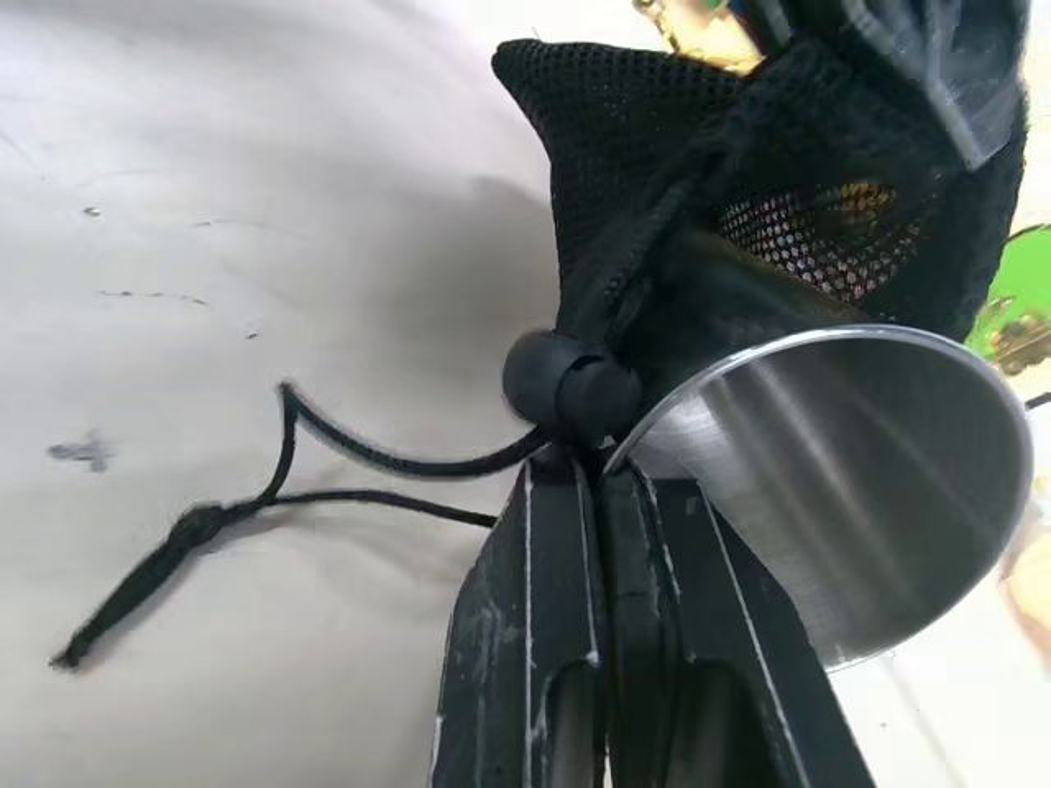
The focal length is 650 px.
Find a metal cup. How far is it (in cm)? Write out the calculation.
Position in the image: (910, 509)
Endpoints: (653, 282), (976, 580)
Apparent span = √((976 - 653)² + (580 - 282)²) = 439 px
Real span ≈ 6.3 cm
Depth = focal length × real span / apparent span = 650 × 6.3 / 439 = 9.3 cm
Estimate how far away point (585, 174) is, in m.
0.14
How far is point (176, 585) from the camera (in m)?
0.10
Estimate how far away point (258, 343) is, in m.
0.14
